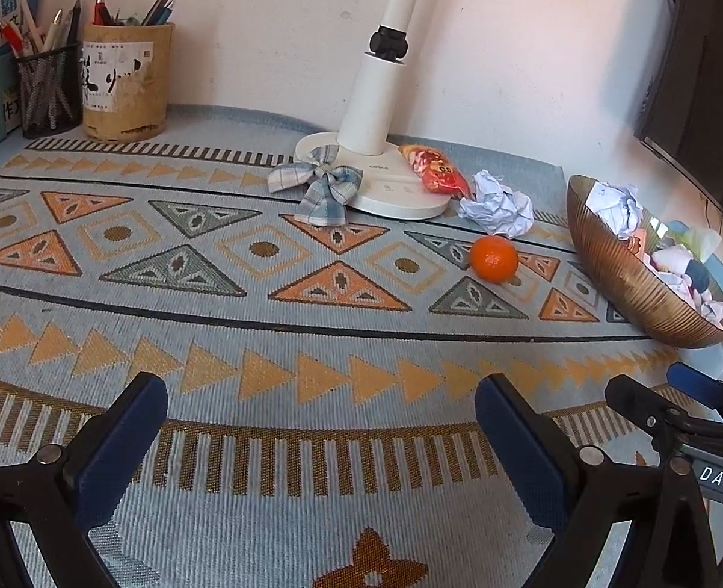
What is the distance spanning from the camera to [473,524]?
0.138m

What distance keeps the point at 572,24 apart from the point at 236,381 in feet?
1.824

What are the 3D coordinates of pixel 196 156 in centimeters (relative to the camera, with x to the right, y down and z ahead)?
(-15.1, -12.7, 30.0)

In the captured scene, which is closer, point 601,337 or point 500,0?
point 601,337

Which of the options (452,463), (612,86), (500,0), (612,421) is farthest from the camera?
(612,86)

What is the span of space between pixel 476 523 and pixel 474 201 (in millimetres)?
269

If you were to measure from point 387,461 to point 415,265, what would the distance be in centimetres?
15.2

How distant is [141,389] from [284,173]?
0.766ft

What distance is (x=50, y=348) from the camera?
0.131 metres

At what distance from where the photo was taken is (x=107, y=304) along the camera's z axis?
162mm

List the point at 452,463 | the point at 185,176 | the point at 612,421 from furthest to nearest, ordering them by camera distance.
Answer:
the point at 185,176
the point at 612,421
the point at 452,463

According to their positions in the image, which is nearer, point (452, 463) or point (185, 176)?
point (452, 463)

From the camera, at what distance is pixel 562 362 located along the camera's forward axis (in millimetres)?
237

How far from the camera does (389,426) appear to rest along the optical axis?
0.547 feet

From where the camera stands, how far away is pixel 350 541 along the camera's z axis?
0.399 ft

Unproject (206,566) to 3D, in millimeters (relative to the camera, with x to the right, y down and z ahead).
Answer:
(-51, 99, 97)

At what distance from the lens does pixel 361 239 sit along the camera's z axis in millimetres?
272

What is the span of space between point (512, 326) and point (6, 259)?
34.7 centimetres

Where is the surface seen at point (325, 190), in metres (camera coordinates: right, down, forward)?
(-0.027, -0.077, 0.269)

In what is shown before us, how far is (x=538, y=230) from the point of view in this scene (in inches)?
15.39

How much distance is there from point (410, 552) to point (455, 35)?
47.2 cm

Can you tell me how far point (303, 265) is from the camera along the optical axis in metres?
0.233
